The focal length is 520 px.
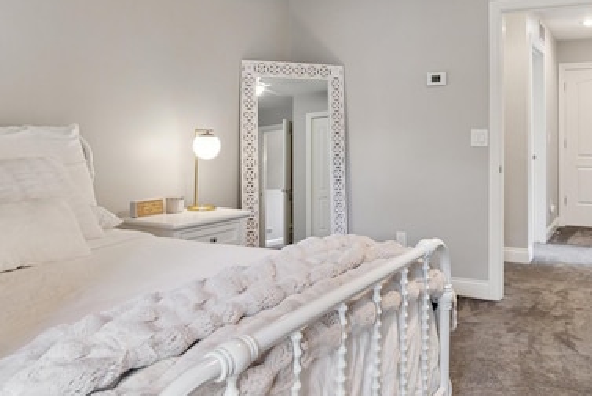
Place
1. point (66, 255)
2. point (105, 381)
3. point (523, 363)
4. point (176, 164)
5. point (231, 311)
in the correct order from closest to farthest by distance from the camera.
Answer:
point (105, 381) → point (231, 311) → point (66, 255) → point (523, 363) → point (176, 164)

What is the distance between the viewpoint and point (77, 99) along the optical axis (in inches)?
117

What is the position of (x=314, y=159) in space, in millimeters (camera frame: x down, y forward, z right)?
(-315, 4181, 163)

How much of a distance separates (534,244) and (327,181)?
272 centimetres

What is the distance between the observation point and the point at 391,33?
155 inches

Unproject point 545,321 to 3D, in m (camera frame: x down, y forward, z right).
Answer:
(0.80, 3.24, 1.61)

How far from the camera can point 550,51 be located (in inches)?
224

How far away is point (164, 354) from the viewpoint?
0.99 meters

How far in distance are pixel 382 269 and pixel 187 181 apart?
7.80ft

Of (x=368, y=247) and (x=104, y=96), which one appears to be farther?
(x=104, y=96)

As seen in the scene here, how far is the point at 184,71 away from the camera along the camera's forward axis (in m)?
3.56

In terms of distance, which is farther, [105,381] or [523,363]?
[523,363]

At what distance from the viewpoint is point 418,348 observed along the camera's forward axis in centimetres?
182

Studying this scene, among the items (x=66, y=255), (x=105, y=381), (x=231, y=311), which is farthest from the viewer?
(x=66, y=255)

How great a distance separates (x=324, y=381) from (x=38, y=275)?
44.0 inches

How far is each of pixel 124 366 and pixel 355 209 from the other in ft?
11.2

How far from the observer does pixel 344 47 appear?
4186mm

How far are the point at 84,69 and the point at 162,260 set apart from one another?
1408mm

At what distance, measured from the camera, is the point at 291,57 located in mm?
4477

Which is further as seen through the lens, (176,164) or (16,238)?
(176,164)

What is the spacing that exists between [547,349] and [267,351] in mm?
2330

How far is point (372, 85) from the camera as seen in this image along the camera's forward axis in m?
4.08

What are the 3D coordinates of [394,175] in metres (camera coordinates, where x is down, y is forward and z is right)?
(-0.18, 4.05, 0.79)
